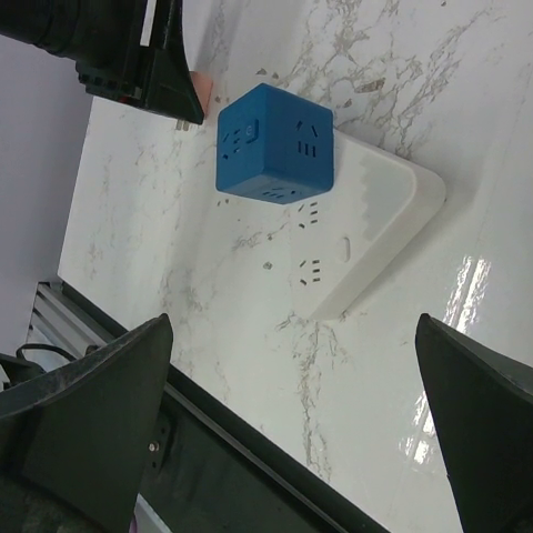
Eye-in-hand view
[request] A hand reaching in from which edge of the photo is less likely to knock the white strip near column 146, row 38, left or right?
A) right B) left
[reply] A
[request] If the white strip near column 146, row 38 and the blue cube socket near column 275, row 136 swapped places, on which side of the white strip near column 146, row 38 would the blue cube socket near column 275, row 136 then be in the image, right or left?
A) right B) left
[reply] B
